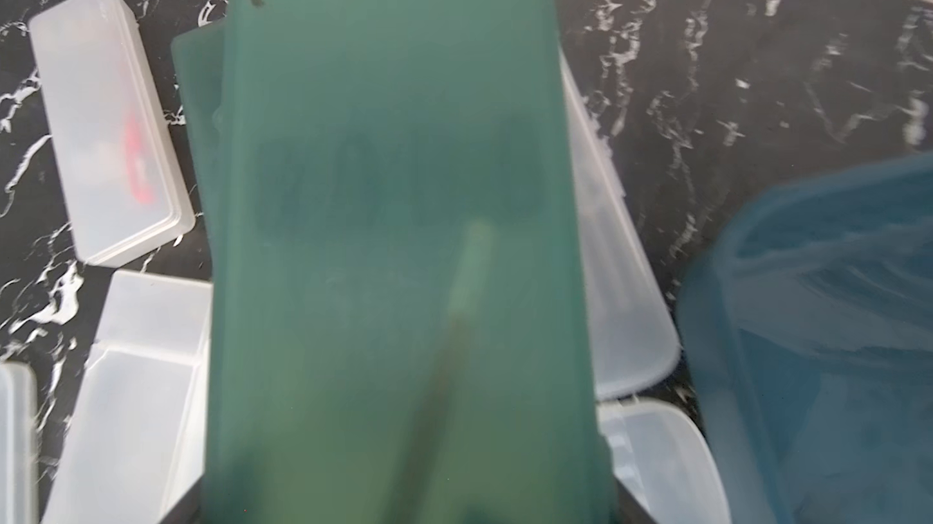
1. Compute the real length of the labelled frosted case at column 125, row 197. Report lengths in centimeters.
19.1 centimeters
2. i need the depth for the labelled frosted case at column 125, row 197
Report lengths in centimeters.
27.6 centimeters
